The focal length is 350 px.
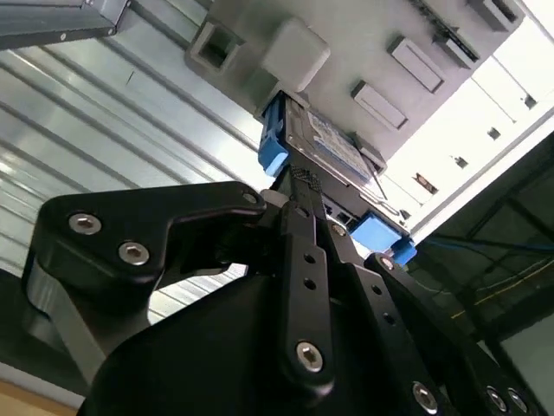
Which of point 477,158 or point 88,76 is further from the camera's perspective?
point 477,158

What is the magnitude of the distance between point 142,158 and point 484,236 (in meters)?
1.381

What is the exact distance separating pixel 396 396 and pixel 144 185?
1.190 feet

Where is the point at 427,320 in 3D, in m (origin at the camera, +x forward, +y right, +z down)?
(0.099, 0.044, 0.033)

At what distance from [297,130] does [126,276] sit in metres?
0.167

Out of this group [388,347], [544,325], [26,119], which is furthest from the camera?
[544,325]

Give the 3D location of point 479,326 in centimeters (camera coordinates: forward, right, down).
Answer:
(156.8, 94.0, 55.3)

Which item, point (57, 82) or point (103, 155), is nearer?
point (57, 82)

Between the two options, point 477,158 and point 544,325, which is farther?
point 544,325

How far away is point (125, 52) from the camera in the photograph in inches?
12.26

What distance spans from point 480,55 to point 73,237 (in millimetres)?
348

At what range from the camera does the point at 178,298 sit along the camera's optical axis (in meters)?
0.465

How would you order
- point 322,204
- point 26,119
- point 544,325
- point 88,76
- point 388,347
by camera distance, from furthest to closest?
point 544,325 → point 26,119 → point 88,76 → point 322,204 → point 388,347

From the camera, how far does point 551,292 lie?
4.741 ft

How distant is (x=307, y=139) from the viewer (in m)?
0.215

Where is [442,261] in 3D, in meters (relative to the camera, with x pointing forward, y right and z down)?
(1.405, 0.688, 0.225)

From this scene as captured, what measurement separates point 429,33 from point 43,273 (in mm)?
326

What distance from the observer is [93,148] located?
36.0 centimetres

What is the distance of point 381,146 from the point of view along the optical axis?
0.339m

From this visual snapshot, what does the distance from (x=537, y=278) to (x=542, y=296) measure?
0.094m

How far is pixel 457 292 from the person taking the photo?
149.0cm

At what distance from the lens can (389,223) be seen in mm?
212

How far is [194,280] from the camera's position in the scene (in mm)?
449
